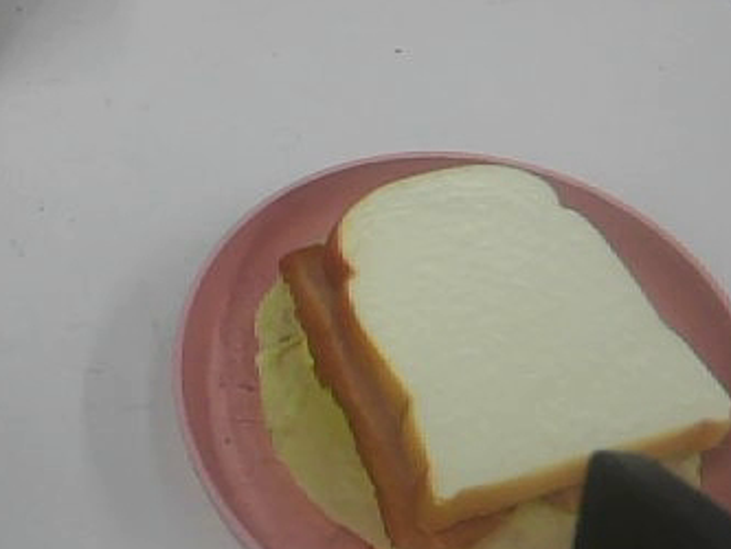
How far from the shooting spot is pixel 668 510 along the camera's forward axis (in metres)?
0.106

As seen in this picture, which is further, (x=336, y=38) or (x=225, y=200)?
(x=336, y=38)

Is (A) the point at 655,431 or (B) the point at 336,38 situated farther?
(B) the point at 336,38

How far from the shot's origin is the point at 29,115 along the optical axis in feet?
1.668

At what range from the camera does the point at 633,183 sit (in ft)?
1.661

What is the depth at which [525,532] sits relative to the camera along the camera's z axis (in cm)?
36.1

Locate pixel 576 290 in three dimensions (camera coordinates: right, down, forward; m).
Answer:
(0.073, 0.006, 0.393)

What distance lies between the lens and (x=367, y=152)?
0.507 m

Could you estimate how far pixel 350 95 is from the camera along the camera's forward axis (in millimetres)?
532

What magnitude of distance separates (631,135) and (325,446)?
0.773 feet

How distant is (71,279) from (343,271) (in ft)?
0.410

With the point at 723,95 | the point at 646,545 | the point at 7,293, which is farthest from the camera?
the point at 723,95

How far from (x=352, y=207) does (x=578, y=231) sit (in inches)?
3.26

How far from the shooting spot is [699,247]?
48.4cm

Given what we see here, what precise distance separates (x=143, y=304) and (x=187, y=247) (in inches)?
1.38

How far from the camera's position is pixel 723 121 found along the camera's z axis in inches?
21.21

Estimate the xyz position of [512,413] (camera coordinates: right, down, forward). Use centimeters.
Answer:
(4.6, 4.4, 35.6)

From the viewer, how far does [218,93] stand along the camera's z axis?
527mm

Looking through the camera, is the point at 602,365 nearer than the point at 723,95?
Yes

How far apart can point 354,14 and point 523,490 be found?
1.016 ft

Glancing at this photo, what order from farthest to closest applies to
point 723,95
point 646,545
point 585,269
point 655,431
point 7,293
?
point 723,95, point 7,293, point 585,269, point 655,431, point 646,545

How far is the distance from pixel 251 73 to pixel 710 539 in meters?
0.463

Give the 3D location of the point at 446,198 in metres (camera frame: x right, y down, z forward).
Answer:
(0.030, -0.029, 0.419)
